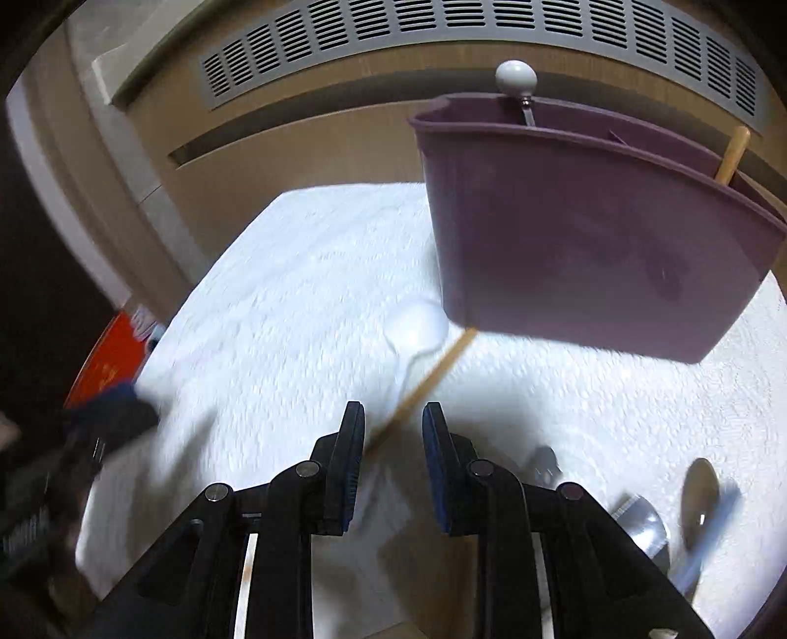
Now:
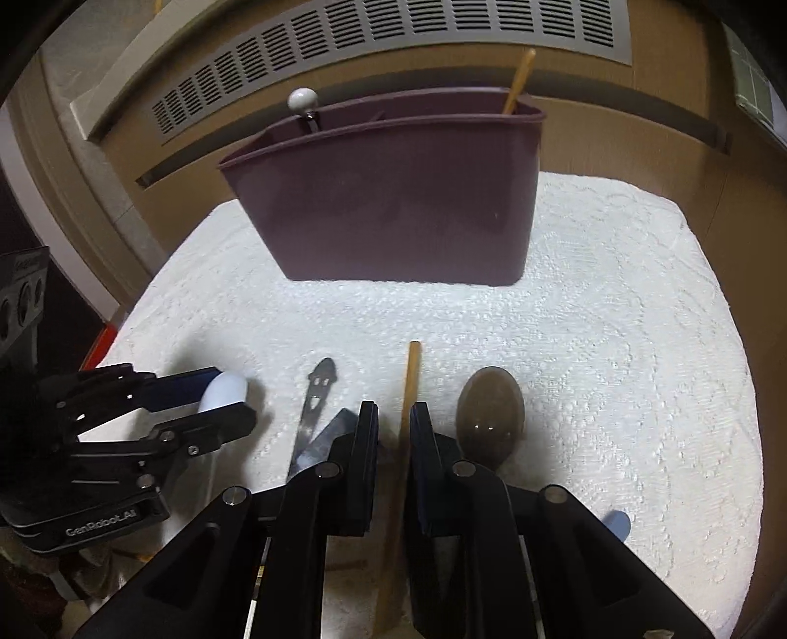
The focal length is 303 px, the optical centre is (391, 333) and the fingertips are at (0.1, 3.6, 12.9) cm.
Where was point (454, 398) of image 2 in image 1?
[676, 493]
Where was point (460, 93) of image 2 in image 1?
[685, 142]
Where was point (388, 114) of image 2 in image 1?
[619, 137]
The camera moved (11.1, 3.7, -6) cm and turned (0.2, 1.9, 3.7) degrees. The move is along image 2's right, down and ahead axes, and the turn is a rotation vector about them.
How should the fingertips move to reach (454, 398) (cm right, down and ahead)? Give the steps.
In image 1: (676, 493)
Lens distortion: too large to triangulate
Depth ≈ 14.3 cm
Right of the camera = (x − centre x) × depth / focal length = (454 − 391) × 14.3 / 303 = 3.0 cm
Down from the camera = (y − centre y) × depth / focal length = (398 − 333) × 14.3 / 303 = 3.1 cm
From the fingertips = (right, down, depth) − fingertips = (3.0, 3.1, 14.3) − (0.1, 3.6, 12.9) = (2.9, -0.5, 1.4) cm
Would closing now pinch that exact spot? maybe
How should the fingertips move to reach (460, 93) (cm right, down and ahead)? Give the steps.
In image 1: (685, 142)
Lens distortion: too large to triangulate
Depth ≈ 14.3 cm
Right of the camera ≈ 4.3 cm
Down from the camera ≈ -15.2 cm
From the fingertips = (right, down, depth) − fingertips = (4.3, -15.2, 14.3) − (0.1, 3.6, 12.9) = (4.2, -18.8, 1.4) cm
Would closing now pinch that exact spot? no
